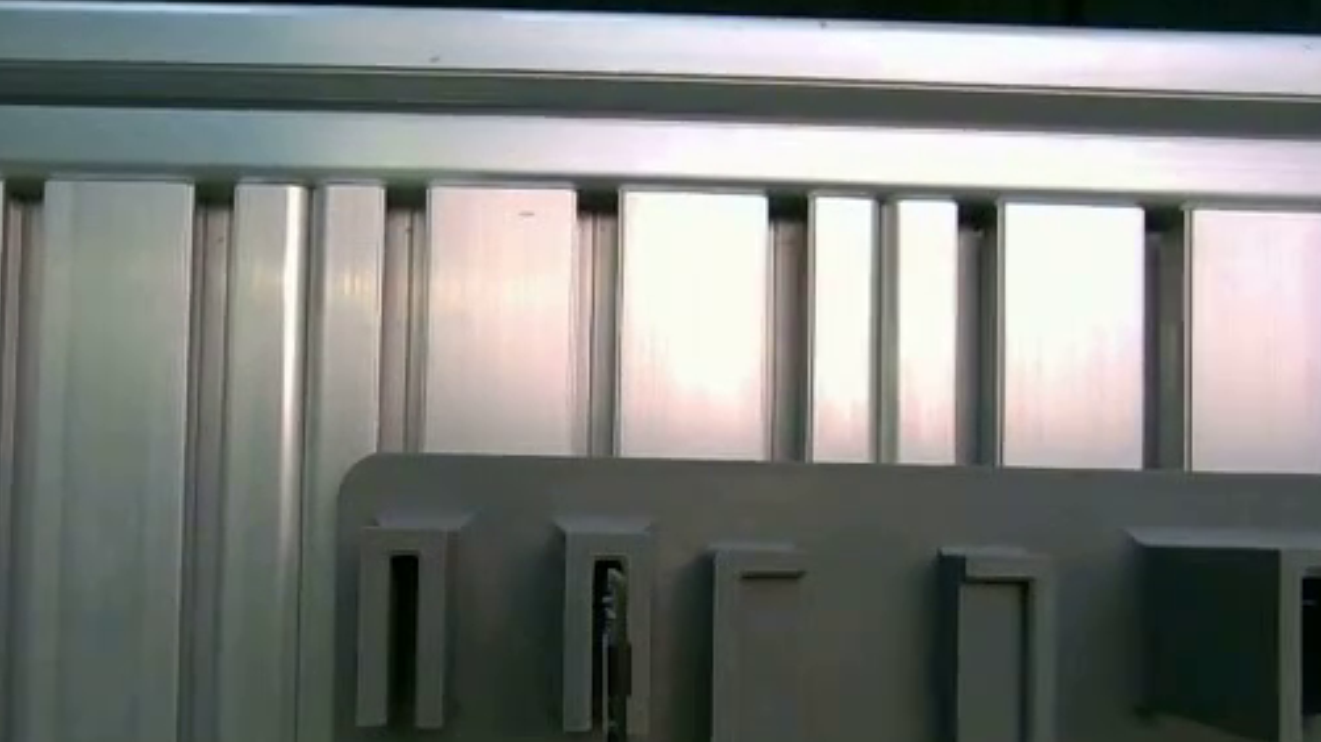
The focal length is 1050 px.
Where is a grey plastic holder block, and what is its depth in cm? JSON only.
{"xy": [998, 640], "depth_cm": 19.9}
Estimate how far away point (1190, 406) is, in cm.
21.5
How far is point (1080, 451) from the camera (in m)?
0.215
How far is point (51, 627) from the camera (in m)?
0.211
